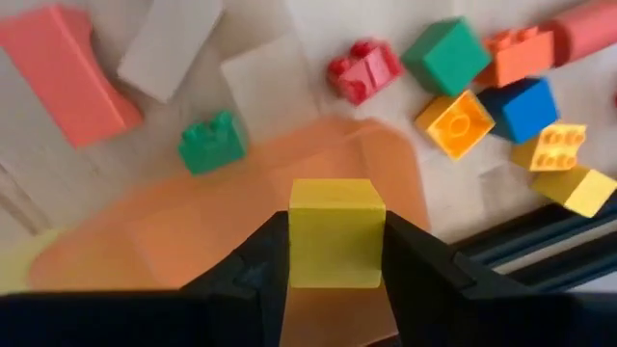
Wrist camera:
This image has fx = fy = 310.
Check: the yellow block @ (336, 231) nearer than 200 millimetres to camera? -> yes
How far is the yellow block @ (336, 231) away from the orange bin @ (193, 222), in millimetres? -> 150 millimetres
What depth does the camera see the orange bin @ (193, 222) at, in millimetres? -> 214 millimetres
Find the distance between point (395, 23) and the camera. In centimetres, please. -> 18.5 centimetres
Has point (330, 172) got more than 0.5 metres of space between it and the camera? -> no
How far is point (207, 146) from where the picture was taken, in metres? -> 0.165 metres
